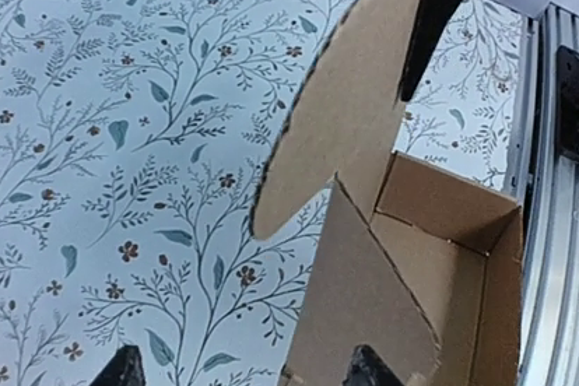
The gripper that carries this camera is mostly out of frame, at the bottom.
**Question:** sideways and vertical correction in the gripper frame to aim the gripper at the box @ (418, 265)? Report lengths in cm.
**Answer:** right 11.4 centimetres, then down 12.0 centimetres

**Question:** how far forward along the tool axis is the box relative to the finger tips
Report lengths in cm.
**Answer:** 16.5 centimetres

